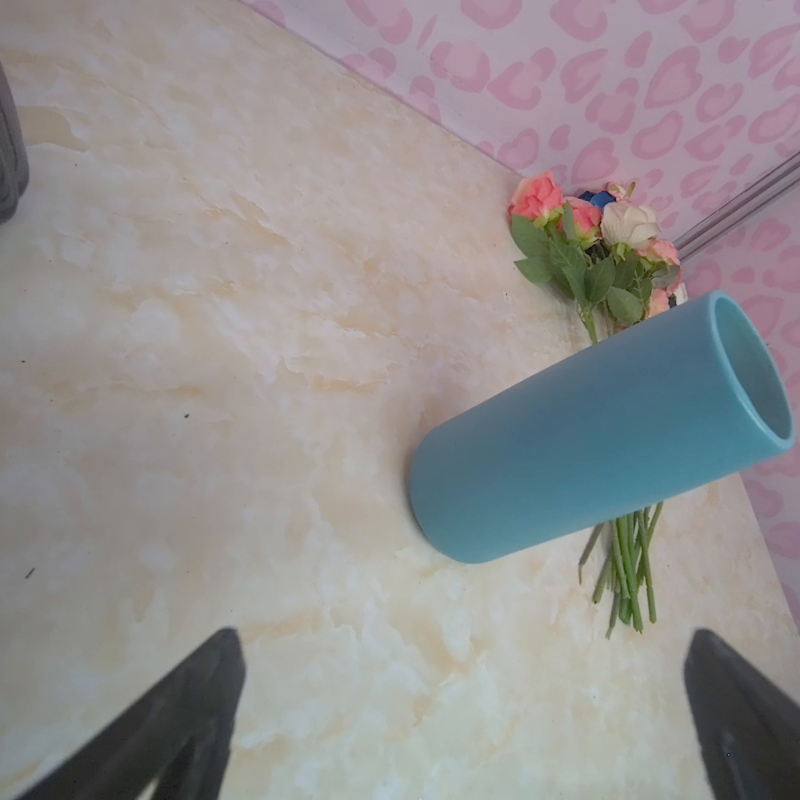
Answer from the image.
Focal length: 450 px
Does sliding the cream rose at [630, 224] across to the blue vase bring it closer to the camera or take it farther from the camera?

closer

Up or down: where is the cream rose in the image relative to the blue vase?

up

